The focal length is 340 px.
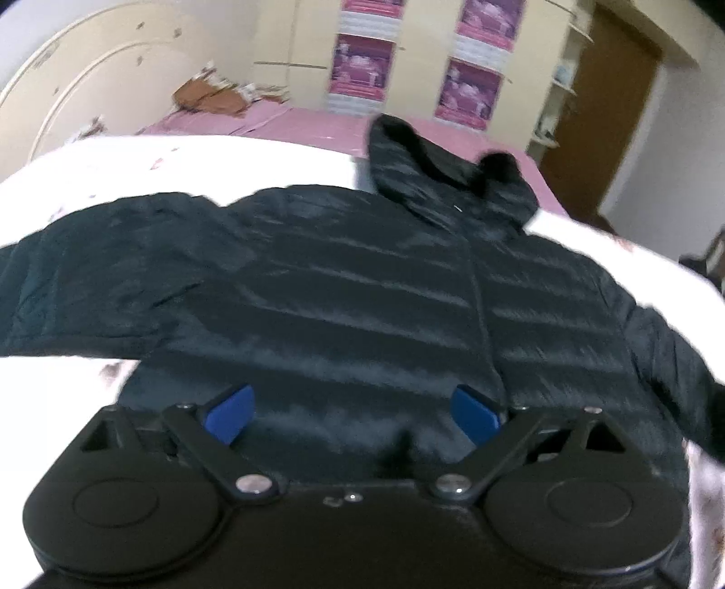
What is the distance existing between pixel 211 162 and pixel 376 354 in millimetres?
379

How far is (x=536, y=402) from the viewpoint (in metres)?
0.222

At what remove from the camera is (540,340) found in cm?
27.7

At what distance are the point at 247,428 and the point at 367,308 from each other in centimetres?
13.1

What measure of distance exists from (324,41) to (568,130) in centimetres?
217.2

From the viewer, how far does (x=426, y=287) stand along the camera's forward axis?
0.298 meters

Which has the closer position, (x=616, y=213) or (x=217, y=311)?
(x=217, y=311)

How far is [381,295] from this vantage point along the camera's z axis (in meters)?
0.279

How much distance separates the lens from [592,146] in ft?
7.484

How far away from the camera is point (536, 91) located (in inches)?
68.70

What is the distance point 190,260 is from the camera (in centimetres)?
26.3

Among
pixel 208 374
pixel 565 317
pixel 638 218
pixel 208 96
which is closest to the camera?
pixel 208 374

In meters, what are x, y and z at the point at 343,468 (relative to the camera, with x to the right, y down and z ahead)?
(-0.007, 0.088, 0.173)

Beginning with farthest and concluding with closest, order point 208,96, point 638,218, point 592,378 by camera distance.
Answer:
point 638,218 > point 208,96 > point 592,378

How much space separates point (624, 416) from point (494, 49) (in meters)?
2.384

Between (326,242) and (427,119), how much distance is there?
2.224m

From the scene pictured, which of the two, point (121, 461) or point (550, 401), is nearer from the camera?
point (121, 461)

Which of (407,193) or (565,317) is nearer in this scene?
(565,317)

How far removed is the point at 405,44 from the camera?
1697 mm

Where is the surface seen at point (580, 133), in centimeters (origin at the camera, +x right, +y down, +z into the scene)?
(201.7, -158.5, 222.7)

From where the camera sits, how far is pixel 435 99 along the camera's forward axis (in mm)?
1955

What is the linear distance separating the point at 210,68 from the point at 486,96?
1.775 m

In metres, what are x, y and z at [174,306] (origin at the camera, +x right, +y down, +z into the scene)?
(-0.137, -0.003, 0.230)
